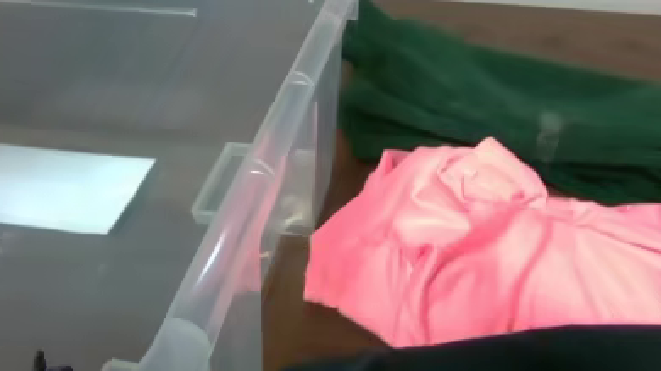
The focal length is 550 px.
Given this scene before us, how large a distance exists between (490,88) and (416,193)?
13.1 cm

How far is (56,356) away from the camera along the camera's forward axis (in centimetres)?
25.5

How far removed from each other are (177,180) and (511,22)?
0.36 meters

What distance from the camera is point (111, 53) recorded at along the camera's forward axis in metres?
0.34

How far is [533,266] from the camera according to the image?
0.25 meters

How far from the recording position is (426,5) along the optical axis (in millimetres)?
564

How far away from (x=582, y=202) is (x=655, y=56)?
259 millimetres

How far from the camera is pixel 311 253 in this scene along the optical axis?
291mm

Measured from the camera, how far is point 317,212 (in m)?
0.33

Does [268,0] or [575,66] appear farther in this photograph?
[575,66]

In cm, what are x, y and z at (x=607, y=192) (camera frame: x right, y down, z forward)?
(16.0, 0.4, 31.0)

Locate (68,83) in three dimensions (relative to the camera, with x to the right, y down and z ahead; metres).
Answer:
(-0.169, -0.066, 0.366)

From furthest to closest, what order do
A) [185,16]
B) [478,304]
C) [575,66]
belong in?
[575,66] > [185,16] > [478,304]

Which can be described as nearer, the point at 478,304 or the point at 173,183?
the point at 478,304

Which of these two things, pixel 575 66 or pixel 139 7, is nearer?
pixel 139 7

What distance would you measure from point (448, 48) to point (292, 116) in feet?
0.85

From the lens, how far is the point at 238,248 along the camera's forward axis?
16.1 cm

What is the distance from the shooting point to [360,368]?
0.661 feet

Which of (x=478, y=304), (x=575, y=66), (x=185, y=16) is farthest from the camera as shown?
(x=575, y=66)

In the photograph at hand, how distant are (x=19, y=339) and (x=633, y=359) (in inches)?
10.50

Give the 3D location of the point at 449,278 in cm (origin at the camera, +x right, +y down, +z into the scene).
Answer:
(5.6, 4.4, 25.5)

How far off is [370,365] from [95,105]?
0.27m

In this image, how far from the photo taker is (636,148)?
31.4cm
